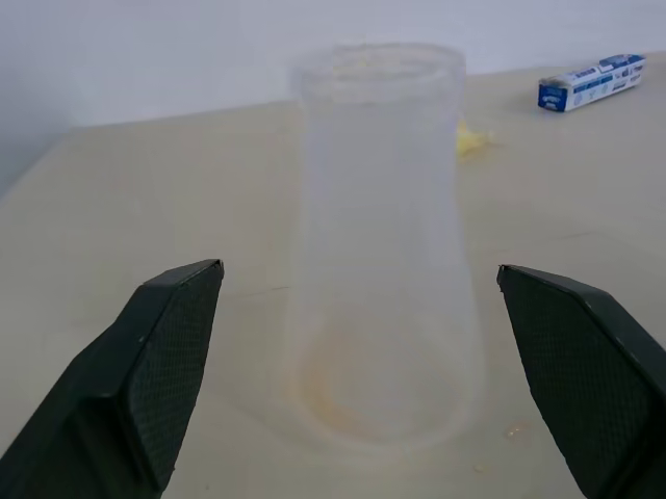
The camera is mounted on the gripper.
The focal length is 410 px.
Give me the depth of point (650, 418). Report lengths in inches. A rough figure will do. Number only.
2

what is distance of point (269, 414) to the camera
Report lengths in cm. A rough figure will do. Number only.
18

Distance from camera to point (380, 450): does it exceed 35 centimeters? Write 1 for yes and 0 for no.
0

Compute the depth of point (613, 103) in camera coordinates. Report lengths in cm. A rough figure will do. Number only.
47

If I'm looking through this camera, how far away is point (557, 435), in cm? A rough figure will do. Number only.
8

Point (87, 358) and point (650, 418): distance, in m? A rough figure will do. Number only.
0.08

